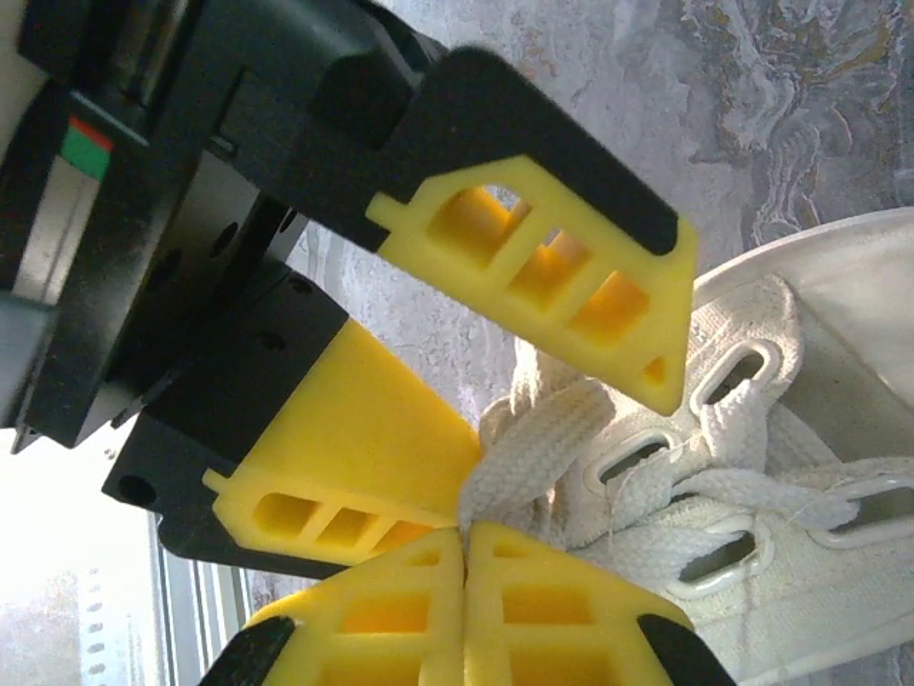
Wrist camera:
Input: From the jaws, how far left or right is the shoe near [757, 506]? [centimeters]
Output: right 6.0 centimeters
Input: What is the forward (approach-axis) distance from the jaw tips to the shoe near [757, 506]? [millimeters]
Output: 18 millimeters
